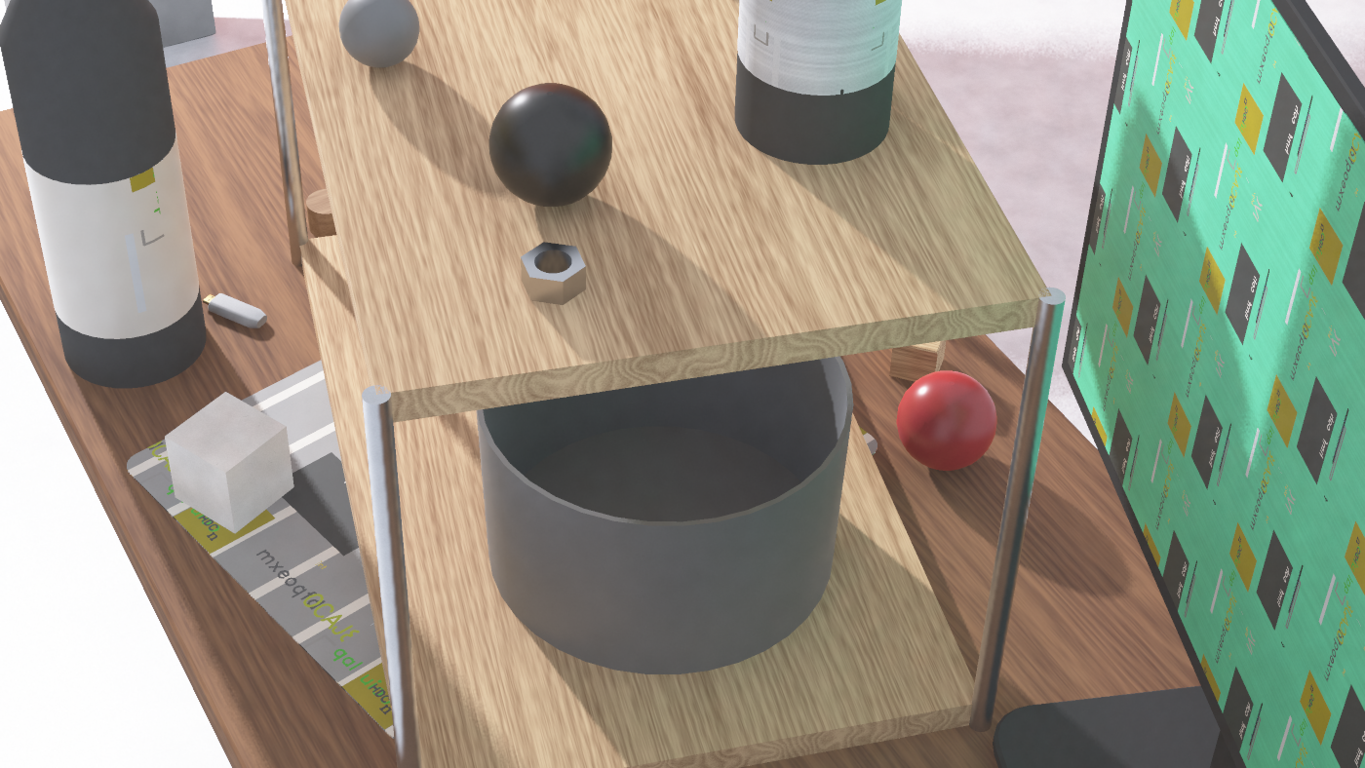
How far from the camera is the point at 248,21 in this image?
2.88 meters

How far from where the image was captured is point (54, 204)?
4.299 feet

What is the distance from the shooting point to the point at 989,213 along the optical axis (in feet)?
3.49

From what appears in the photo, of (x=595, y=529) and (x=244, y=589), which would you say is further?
(x=244, y=589)

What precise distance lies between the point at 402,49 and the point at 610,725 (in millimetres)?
363

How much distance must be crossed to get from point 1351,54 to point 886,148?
195.7 cm

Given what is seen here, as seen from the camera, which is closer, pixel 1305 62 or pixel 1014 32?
pixel 1305 62

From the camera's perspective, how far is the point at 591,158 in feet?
3.38

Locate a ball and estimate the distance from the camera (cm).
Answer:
(379, 30), 111.4 cm

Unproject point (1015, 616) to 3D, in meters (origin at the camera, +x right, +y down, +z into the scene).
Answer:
(0.186, 0.130, 1.273)

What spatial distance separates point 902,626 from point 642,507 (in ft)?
0.55

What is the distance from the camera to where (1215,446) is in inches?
41.83

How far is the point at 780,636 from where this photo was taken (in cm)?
122.9

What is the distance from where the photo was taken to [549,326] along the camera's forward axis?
1.00 metres

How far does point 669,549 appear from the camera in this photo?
3.758 ft

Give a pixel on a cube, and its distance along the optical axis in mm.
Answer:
(229, 462), 1280 mm

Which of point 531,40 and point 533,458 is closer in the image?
point 531,40

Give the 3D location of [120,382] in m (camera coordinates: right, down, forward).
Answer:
(-0.344, -0.001, 1.395)

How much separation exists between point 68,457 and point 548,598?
1.21 m
